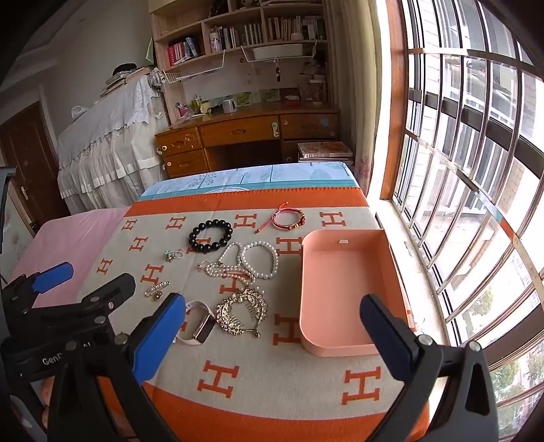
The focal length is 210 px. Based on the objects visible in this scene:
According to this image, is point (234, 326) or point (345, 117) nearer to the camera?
point (234, 326)

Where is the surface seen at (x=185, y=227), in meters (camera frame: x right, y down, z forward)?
(-0.193, -0.015, 0.435)

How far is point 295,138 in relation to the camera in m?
1.110

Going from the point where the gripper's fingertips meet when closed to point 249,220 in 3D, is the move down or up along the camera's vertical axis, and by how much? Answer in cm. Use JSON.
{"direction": "up", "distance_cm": 6.5}

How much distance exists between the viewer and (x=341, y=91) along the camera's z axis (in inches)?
36.45

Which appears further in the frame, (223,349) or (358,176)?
(358,176)

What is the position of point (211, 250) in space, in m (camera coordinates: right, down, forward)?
(-0.112, 0.030, 0.371)

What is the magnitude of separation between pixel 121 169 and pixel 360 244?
160.7 centimetres

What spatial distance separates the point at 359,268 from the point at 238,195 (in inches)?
13.01

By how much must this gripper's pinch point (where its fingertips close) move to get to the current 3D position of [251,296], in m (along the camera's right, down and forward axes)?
(-0.032, 0.053, 0.162)

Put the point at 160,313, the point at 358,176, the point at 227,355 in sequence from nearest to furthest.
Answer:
the point at 160,313, the point at 227,355, the point at 358,176

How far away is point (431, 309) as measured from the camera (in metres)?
0.531

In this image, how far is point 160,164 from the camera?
1.340 metres

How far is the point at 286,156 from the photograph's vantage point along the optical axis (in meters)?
1.197

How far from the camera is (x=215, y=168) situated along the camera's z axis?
4.449 ft

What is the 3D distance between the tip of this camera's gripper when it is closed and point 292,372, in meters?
0.151

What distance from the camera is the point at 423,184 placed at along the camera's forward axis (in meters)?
0.654

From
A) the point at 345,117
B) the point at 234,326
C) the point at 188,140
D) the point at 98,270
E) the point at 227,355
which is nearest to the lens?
the point at 227,355

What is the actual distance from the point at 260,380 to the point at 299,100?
4.997 feet

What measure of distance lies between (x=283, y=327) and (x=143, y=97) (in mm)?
1632

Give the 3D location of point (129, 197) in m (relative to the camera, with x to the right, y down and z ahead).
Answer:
(-1.138, -0.295, 1.354)

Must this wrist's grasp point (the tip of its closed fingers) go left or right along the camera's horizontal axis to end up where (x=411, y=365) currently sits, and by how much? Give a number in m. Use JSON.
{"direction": "right", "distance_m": 0.050}

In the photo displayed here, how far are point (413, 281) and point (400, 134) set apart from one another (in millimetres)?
646

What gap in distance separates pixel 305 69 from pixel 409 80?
0.875 metres

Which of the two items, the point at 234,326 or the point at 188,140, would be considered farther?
the point at 188,140

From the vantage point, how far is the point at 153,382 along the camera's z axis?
19.6 centimetres

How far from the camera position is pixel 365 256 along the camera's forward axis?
31.4cm
